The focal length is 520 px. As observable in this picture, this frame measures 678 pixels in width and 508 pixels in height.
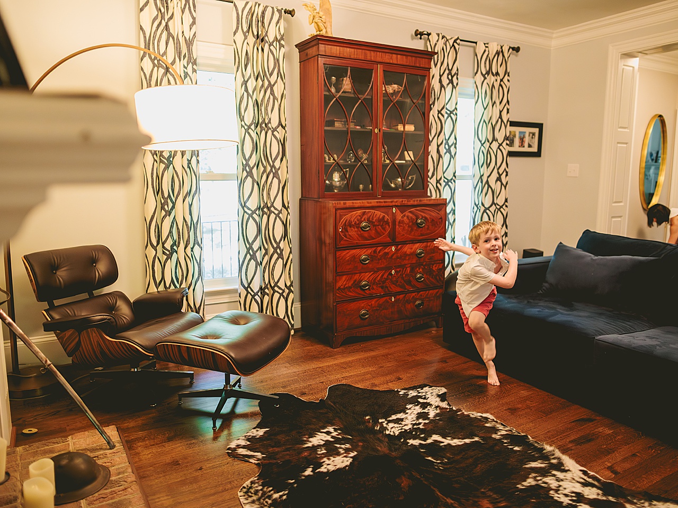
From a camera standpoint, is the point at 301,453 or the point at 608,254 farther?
the point at 608,254

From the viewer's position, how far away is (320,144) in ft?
11.8

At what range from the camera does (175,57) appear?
3.27 meters

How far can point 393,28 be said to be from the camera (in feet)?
13.6

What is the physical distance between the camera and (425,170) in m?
4.08

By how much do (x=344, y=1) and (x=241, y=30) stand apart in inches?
35.0

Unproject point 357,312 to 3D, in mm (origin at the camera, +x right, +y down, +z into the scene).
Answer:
(127, 409, 3627)

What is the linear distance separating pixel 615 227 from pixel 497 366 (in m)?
2.57

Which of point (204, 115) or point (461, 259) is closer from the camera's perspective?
point (204, 115)

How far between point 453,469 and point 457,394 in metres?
0.75

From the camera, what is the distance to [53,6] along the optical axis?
295 cm

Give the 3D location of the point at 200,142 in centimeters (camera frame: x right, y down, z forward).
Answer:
(-54, -44, 203)

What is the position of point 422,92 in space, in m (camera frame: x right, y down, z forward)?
(0.64, -1.24, 3.97)

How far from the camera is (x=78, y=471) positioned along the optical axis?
1538mm

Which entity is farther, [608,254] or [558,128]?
[558,128]

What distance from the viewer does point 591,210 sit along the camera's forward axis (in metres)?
4.81

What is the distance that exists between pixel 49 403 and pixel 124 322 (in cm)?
54

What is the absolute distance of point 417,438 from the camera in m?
2.34

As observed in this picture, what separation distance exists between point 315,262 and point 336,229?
35 cm

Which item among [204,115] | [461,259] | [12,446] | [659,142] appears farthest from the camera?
[659,142]

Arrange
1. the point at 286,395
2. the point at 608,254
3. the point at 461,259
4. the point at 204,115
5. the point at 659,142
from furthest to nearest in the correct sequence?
the point at 659,142
the point at 461,259
the point at 608,254
the point at 286,395
the point at 204,115

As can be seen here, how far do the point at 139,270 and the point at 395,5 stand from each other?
280cm

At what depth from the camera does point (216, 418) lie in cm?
249
